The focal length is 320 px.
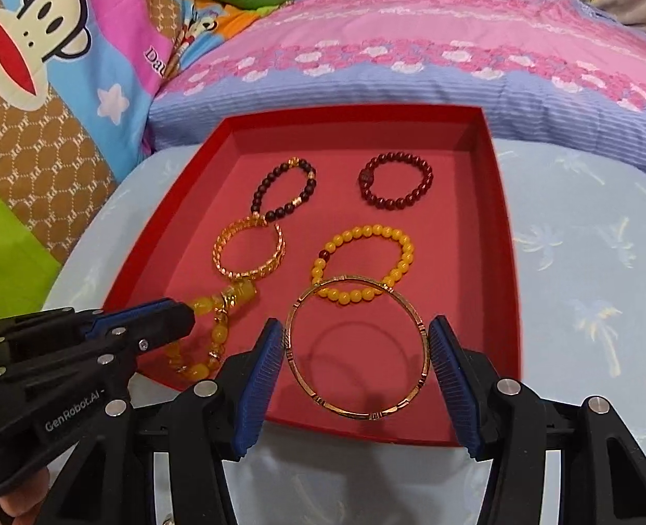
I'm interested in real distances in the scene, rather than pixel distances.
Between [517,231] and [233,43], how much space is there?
1.955 ft

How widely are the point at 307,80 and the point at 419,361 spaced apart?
31.4cm

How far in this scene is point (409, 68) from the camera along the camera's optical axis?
0.999 feet

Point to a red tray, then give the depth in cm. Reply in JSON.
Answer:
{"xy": [506, 271], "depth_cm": 14.3}

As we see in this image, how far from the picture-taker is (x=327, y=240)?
231 mm

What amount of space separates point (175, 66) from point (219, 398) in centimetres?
58.7

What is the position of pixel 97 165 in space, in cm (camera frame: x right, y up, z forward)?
(-30.0, 11.9, 33.3)

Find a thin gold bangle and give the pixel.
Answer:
(358,346)

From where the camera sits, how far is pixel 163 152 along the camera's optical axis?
389 mm

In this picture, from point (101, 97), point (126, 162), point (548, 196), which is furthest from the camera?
point (126, 162)

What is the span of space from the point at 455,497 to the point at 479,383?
9.9 cm

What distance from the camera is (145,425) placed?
7.0cm

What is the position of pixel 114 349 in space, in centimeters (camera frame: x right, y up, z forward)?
(-8.4, -3.5, 10.7)

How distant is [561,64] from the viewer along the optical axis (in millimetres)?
278

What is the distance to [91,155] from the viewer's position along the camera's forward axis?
0.322m

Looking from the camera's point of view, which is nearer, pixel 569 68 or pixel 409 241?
pixel 409 241

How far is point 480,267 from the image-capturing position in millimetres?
189

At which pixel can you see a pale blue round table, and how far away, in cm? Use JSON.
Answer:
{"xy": [605, 312], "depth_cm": 14.5}

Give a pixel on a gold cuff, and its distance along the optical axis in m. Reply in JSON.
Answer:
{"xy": [250, 250], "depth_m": 0.241}

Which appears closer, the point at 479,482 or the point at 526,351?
the point at 479,482

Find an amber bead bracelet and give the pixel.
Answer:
[210,328]

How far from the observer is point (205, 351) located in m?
0.197
